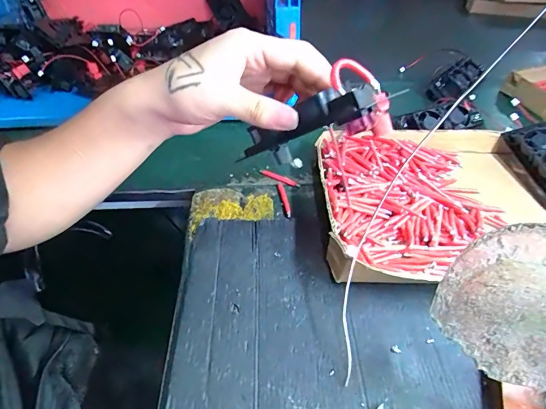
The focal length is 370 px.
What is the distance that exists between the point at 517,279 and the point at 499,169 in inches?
12.61

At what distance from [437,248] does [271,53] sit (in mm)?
228

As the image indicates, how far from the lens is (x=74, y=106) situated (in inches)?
24.89

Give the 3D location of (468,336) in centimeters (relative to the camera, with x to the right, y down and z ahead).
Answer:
(13.4, 9.0, 25.7)

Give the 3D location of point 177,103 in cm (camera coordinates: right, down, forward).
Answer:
(-7.0, -7.4, 27.5)

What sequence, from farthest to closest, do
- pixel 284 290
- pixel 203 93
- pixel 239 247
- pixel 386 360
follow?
pixel 239 247, pixel 284 290, pixel 386 360, pixel 203 93

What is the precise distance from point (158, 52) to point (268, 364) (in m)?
0.609

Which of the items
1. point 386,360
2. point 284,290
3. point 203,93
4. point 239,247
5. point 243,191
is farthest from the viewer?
point 243,191

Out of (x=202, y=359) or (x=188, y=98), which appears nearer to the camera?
(x=188, y=98)

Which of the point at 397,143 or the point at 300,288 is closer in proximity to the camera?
the point at 300,288

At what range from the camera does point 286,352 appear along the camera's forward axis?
30.3 cm

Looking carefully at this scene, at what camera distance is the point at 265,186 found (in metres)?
0.461

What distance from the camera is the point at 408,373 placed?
28.9 centimetres

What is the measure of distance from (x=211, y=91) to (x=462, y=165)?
13.80 inches

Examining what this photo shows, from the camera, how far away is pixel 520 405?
0.255 metres

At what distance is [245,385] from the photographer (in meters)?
0.285

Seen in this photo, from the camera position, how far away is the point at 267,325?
0.322 m

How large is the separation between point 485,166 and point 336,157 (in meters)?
0.206

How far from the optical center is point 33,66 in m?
0.626

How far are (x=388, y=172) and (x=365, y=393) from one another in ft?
0.773

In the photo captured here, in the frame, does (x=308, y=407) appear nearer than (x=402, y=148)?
Yes

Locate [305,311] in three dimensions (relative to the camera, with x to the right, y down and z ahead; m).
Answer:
(0.028, 0.095, 0.331)

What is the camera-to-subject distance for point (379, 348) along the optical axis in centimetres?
30.3
